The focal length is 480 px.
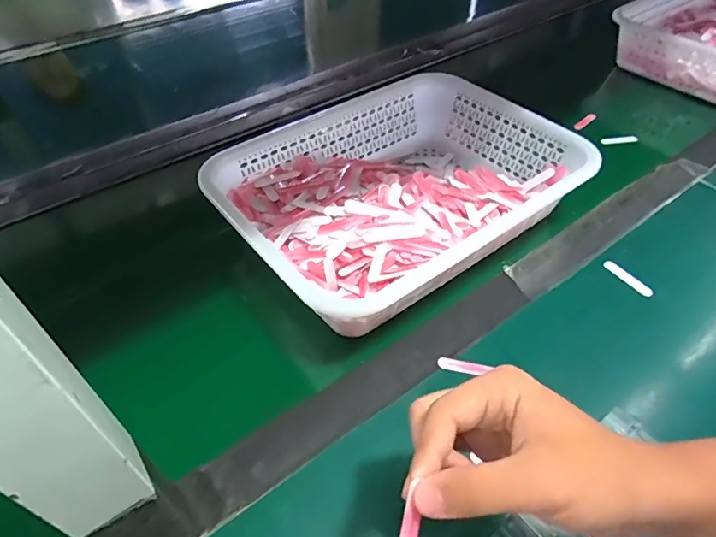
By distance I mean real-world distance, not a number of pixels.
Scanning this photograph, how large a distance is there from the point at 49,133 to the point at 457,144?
1050 mm

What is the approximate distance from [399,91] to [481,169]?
0.143 metres

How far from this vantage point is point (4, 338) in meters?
0.153

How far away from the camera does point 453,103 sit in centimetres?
62.0

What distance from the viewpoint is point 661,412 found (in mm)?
388

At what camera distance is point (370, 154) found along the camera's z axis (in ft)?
2.017

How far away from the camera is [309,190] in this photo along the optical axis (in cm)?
49.3

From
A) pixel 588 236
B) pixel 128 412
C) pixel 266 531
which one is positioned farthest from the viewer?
pixel 588 236

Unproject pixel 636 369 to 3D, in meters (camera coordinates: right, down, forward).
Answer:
(0.243, 0.088, 0.416)

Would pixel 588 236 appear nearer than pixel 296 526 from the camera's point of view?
No

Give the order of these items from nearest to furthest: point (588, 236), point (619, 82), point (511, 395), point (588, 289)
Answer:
point (511, 395) < point (588, 289) < point (588, 236) < point (619, 82)

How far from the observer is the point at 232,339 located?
466 mm

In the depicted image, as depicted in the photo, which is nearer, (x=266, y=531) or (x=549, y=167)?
(x=266, y=531)

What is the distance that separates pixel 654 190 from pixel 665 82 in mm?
299

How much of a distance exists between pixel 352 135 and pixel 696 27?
0.687m

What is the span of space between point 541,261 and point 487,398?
0.291m

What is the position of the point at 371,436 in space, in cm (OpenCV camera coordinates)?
(1.1, 13.0, 36.9)

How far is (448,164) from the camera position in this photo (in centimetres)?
62.1

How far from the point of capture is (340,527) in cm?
32.4

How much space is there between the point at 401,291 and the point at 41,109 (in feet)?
3.878

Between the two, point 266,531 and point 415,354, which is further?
point 415,354

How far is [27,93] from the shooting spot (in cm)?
112.7

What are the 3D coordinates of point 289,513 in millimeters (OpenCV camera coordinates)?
(-48, 171, 332)
